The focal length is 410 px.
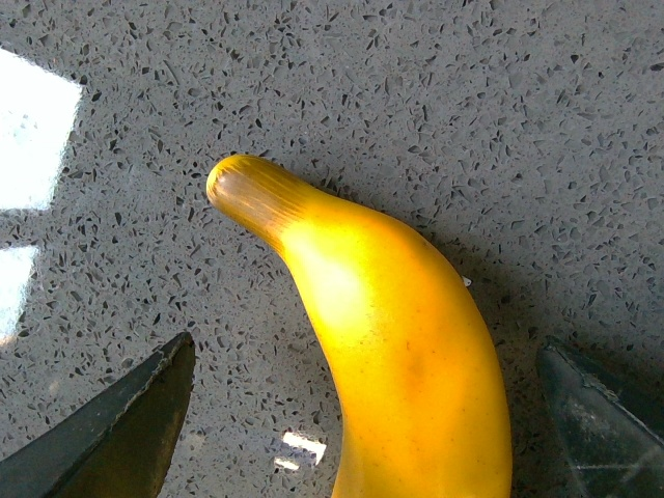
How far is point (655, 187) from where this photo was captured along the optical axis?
11.3cm

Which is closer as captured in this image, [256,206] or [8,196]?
[256,206]

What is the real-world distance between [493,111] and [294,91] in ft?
0.182

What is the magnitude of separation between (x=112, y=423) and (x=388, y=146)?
91 millimetres

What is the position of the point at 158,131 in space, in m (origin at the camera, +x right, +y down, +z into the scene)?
(-0.050, -0.035, 0.117)

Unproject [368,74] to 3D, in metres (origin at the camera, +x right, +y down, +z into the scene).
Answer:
(0.010, -0.050, 0.114)

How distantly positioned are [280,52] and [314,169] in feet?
0.111

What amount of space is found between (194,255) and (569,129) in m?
0.111

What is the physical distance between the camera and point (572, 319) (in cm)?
11.8

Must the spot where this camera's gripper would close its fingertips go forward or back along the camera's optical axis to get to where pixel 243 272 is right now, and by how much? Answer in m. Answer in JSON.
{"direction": "forward", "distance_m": 0.019}

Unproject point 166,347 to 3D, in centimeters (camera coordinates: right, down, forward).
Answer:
(-3.6, 2.0, 9.0)

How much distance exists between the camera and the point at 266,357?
0.122 meters

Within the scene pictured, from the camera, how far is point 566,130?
0.371ft

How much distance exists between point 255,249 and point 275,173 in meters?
0.028

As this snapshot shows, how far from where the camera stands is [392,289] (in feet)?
0.284

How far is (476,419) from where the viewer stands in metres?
0.085

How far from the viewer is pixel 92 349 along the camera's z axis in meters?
0.123

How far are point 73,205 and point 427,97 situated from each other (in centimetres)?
10.6

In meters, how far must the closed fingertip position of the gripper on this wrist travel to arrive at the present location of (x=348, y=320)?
0.016

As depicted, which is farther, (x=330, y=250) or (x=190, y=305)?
(x=190, y=305)

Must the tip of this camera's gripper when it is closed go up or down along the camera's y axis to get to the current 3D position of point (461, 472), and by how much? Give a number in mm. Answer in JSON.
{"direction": "down", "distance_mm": 22}

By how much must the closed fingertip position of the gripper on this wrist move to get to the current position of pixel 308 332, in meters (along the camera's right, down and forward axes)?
(-0.015, 0.000, 0.020)

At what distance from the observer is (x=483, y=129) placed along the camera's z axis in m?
0.114

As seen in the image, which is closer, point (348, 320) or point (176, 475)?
point (348, 320)

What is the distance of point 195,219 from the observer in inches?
4.69
